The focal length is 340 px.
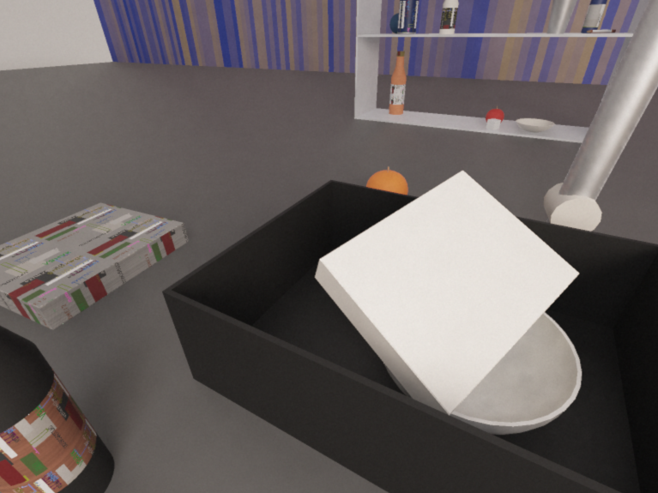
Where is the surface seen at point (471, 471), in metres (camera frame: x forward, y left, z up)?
(0.206, -0.087, -0.137)

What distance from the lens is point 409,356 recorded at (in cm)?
25.2

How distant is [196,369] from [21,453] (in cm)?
14.6

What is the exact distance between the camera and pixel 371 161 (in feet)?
3.149

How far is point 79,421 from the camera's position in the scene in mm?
253

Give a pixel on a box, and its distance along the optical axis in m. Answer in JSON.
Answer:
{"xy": [78, 261], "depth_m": 0.493}

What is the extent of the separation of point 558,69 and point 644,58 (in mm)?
2426

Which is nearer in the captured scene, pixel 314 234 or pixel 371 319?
pixel 371 319

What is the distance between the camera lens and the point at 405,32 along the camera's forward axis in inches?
47.98

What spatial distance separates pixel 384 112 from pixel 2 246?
133.9 cm

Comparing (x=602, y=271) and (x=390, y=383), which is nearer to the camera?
(x=390, y=383)

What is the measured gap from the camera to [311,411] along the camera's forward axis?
27.1cm

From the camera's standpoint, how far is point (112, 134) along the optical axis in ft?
4.132

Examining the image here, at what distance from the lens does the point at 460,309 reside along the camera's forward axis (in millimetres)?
278

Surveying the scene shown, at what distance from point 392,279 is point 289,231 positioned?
20.1cm

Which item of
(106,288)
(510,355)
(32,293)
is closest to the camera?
(510,355)

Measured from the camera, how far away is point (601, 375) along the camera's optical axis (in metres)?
0.355

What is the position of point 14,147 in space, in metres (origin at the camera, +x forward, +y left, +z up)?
(1.134, 1.021, 0.323)
